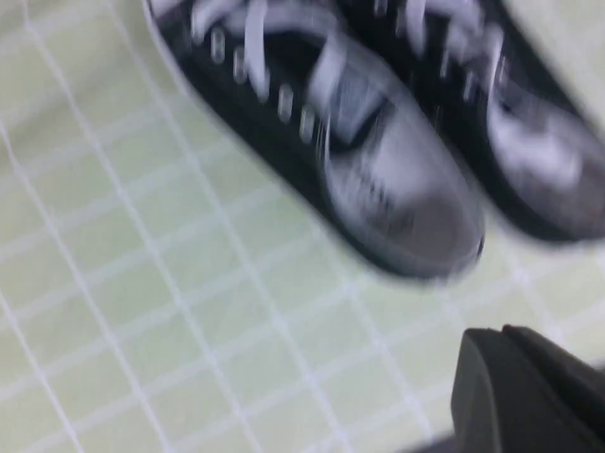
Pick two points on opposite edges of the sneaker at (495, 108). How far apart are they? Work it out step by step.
Actual span ≈ 6.3 cm
Endpoints: (451, 145), (545, 68)
Apparent span = √((545 − 451)² + (145 − 68)²) = 122 px
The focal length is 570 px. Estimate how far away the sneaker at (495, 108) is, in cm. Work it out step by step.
Distance = focal length × actual span / apparent span = 570 × 6.3 / 122 = 29.4 cm
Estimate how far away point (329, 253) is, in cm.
34.9
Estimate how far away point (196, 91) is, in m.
0.312
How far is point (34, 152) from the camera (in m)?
0.360
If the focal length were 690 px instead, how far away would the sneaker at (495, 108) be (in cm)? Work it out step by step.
Distance = focal length × actual span / apparent span = 690 × 6.3 / 122 = 35.6 cm
